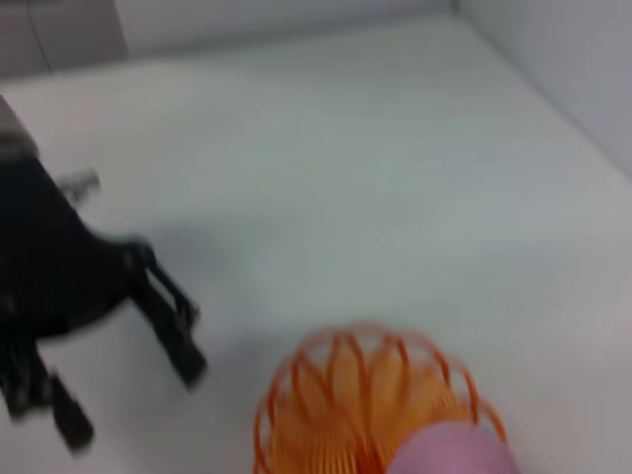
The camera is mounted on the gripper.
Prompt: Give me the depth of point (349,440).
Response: Approximately 334 millimetres

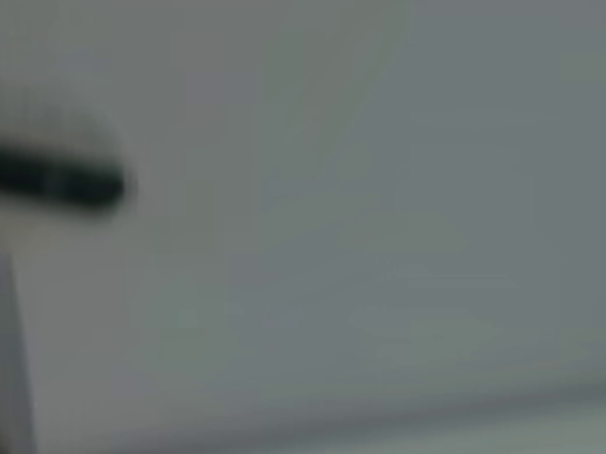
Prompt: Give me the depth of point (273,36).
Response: Approximately 807 millimetres

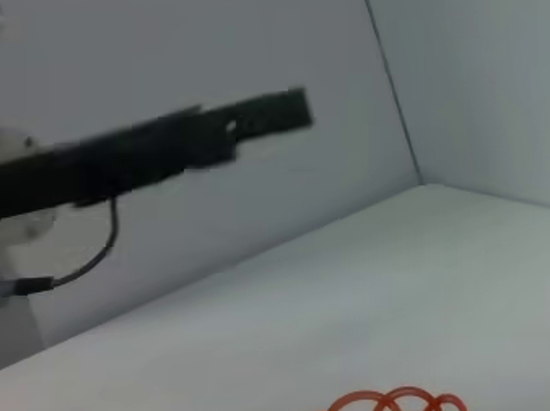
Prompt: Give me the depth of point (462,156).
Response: Approximately 921 millimetres

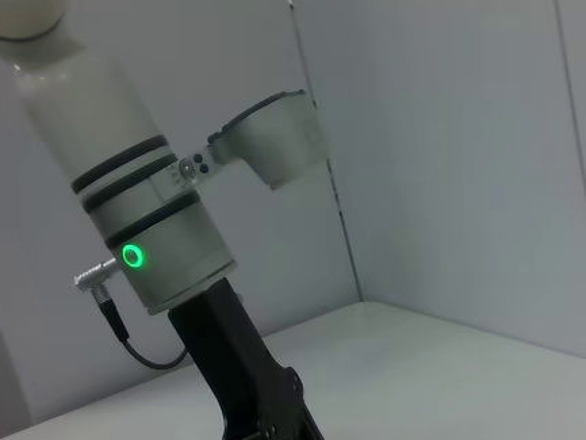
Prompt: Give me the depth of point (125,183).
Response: Approximately 405 millimetres

